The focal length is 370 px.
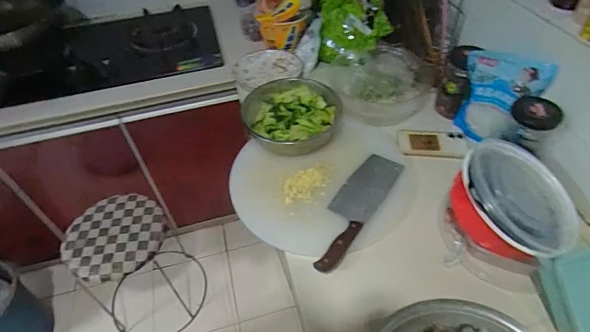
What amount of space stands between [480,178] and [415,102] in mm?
327

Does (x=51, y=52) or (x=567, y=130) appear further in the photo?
(x=51, y=52)

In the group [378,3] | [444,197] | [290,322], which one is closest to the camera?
[444,197]

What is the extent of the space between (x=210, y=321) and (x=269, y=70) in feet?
2.97

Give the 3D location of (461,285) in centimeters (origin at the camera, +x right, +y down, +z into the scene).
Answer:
(27.4, 19.6, 61.3)

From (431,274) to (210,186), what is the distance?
920 millimetres

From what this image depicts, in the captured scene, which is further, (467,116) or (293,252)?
(467,116)

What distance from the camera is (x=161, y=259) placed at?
1454 millimetres

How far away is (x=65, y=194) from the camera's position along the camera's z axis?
134.8 cm

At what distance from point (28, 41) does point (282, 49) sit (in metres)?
0.70

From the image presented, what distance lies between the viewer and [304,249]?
0.66 meters

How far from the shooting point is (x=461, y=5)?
0.83 meters

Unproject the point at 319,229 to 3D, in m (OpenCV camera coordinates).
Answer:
(0.044, 0.115, 0.674)

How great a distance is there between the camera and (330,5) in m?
0.93

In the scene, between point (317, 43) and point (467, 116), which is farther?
point (317, 43)

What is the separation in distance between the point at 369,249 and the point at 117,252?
72.6cm

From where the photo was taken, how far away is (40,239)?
1.34 m

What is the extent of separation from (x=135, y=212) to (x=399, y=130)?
2.597ft

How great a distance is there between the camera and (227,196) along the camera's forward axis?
138.5 centimetres

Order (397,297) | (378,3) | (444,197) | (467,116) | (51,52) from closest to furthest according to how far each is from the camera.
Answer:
1. (397,297)
2. (444,197)
3. (467,116)
4. (378,3)
5. (51,52)

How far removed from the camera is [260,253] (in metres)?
1.46

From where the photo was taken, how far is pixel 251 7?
115.0 centimetres

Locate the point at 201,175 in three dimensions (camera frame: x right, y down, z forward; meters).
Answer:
(-0.333, 0.034, 1.340)
